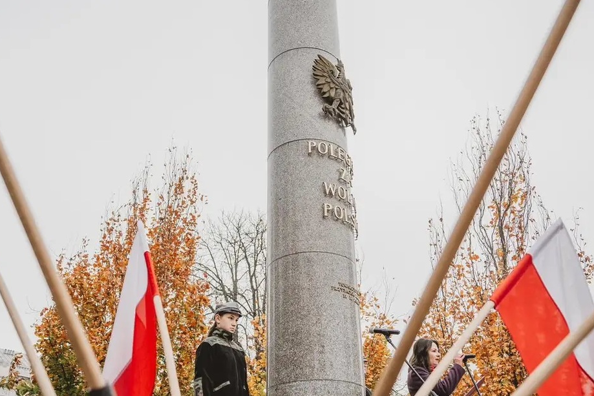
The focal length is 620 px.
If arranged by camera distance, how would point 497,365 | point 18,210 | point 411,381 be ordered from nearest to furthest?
point 18,210, point 411,381, point 497,365

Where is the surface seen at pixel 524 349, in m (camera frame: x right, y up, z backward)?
(0.93, -0.62, -2.54)

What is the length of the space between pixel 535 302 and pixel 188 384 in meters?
11.0

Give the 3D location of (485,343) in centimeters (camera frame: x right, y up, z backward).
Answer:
(398, -307, -1315)

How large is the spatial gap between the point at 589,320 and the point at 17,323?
1.08 m

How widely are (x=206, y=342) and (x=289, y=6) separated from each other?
12.5 ft

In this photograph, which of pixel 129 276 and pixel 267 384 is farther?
pixel 267 384

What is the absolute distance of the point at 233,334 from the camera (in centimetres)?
482

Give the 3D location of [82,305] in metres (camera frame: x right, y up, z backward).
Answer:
(-4.61, -2.30, -13.19)

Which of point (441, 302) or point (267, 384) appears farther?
point (441, 302)

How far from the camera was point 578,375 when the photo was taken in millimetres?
2297

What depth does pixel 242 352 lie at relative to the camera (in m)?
4.78

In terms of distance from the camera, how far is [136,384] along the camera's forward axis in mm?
2504

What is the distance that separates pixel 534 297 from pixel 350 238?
3.13 m

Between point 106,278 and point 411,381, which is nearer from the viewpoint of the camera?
point 411,381

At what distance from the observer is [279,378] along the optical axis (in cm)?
485

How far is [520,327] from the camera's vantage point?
2497 mm

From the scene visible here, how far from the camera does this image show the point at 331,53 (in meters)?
6.50

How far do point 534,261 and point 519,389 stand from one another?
5.31 feet

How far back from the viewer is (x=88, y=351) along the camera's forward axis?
3.05 ft

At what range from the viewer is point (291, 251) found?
5299 mm

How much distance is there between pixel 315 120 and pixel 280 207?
0.96 m

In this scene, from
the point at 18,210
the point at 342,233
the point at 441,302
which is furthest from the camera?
the point at 441,302
